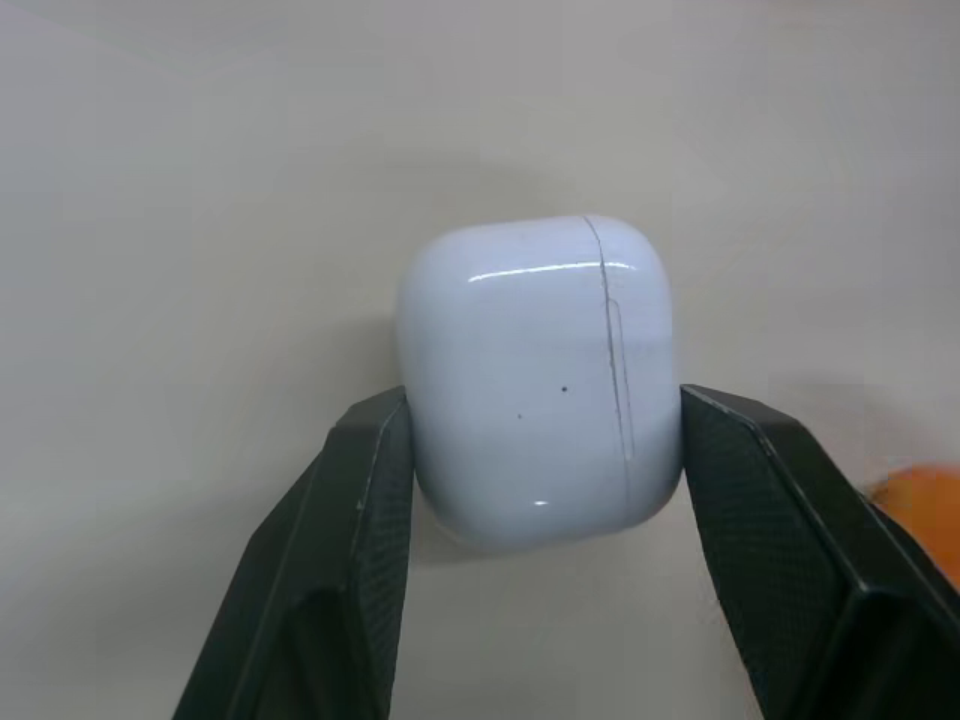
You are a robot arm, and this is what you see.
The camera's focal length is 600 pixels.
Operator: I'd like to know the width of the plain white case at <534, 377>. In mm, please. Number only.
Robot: 41
